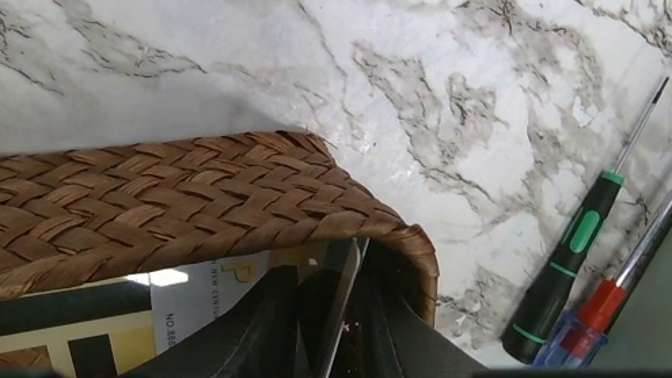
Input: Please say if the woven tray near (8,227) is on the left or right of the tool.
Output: left
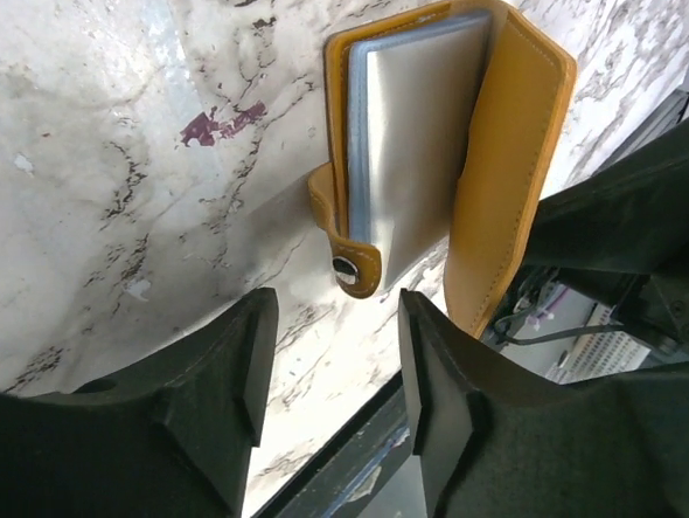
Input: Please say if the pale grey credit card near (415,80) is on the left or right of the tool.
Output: right
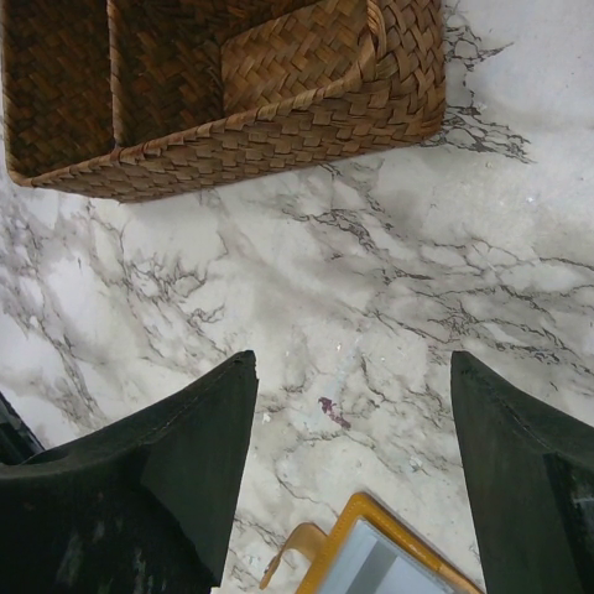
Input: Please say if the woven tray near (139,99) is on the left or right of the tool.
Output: left
